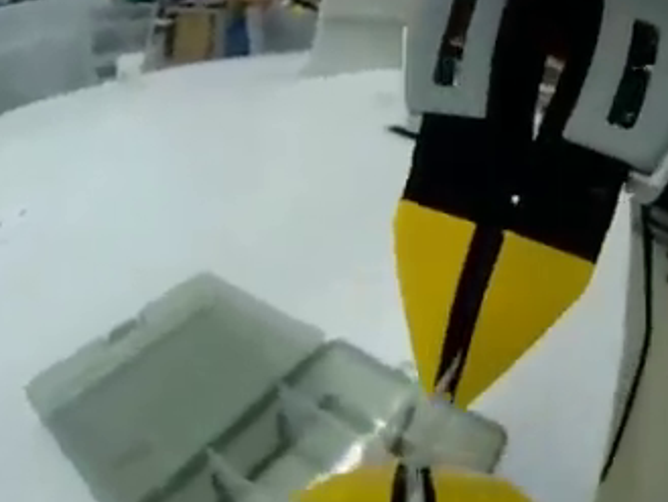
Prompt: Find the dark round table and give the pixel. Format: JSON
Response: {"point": null}

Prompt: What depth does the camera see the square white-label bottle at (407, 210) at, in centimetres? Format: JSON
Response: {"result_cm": null}

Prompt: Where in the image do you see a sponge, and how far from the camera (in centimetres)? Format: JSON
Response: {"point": null, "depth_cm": null}

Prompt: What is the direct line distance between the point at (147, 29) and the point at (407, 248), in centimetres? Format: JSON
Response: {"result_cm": 296.5}

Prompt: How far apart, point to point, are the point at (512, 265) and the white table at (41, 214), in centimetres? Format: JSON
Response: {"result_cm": 50.7}

